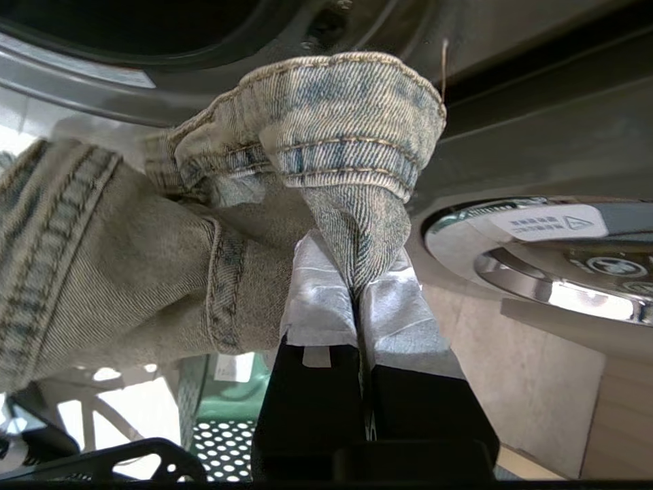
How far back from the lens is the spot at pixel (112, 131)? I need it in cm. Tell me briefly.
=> Roughly 48.8 cm.
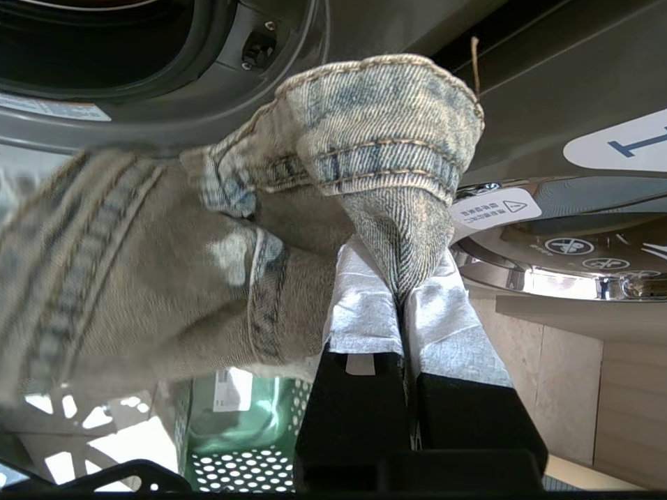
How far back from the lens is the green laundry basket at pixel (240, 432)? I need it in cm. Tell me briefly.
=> Roughly 88.1 cm.
